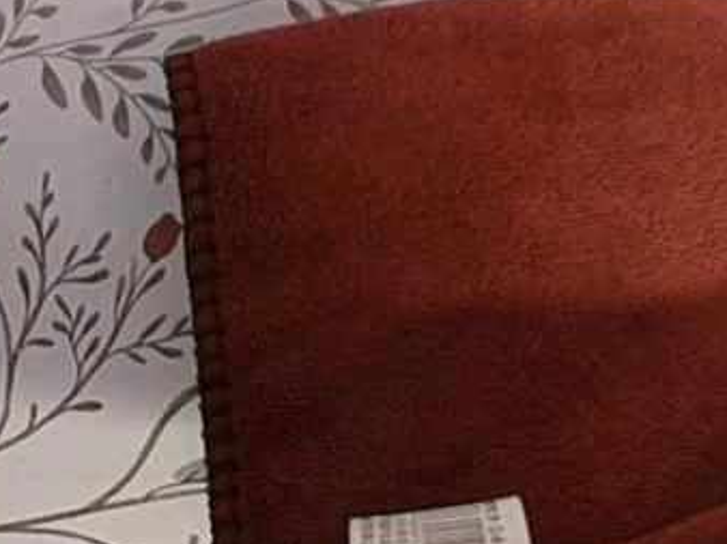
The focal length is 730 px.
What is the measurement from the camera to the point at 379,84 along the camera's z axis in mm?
131

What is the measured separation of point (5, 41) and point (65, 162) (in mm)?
31

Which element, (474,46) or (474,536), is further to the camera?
(474,46)

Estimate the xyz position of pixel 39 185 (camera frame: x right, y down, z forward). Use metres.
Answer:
(-0.067, -0.018, 0.141)

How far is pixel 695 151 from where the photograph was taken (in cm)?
13.0

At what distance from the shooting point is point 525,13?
130 millimetres

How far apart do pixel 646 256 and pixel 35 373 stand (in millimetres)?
125

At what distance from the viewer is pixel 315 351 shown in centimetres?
13.0

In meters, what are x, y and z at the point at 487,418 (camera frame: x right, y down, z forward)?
(0.022, 0.026, 0.129)

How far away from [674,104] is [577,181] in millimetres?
25

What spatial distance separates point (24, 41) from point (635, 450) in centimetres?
14.8

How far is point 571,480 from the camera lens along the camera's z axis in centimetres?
12.7

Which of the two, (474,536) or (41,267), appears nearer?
(474,536)

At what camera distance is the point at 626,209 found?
130 mm

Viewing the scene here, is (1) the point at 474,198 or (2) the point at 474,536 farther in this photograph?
(1) the point at 474,198

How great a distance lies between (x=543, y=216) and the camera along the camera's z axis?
5.13 inches

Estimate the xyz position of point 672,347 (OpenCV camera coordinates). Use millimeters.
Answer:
(58, 14, 130)

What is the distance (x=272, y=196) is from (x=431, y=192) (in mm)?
29

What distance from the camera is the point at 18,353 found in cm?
14.3

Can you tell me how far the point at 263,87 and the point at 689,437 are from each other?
0.339 feet

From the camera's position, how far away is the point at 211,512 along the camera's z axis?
12.9 cm
